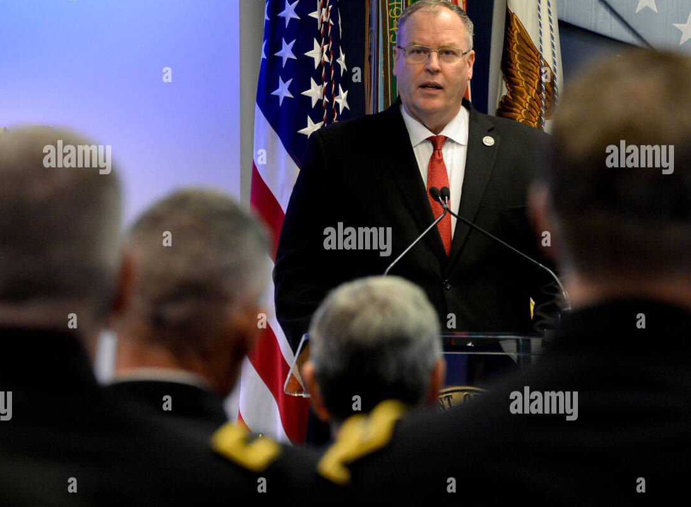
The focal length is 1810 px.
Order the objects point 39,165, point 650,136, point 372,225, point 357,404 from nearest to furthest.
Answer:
point 650,136 → point 39,165 → point 357,404 → point 372,225

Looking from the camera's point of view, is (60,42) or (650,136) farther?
(60,42)

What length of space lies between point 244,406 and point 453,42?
9.02 ft

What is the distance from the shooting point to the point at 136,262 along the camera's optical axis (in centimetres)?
177

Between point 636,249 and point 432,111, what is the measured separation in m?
4.38

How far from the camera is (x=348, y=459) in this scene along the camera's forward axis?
1.49 m

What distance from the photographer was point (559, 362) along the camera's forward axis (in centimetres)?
145

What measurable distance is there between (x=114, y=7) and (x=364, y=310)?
7.26m

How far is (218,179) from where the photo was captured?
923 cm

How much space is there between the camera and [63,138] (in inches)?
67.7

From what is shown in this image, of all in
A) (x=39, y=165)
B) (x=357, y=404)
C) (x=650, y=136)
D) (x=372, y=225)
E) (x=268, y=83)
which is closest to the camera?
(x=650, y=136)

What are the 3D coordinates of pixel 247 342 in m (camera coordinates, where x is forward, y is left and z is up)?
(1.83, 0.10, -0.09)

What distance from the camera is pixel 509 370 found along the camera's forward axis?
3.60 m

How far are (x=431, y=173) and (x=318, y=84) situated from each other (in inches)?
100

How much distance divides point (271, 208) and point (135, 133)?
1510mm

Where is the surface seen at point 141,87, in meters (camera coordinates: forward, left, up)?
(9.34, 1.05, 0.85)

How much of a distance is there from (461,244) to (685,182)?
156 inches

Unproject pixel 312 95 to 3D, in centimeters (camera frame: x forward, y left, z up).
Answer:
(808, 15, 71)

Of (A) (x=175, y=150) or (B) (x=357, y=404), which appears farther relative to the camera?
(A) (x=175, y=150)

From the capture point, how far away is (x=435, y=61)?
574 cm

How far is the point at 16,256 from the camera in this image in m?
1.56

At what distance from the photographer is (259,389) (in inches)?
319

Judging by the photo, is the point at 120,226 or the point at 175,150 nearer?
the point at 120,226
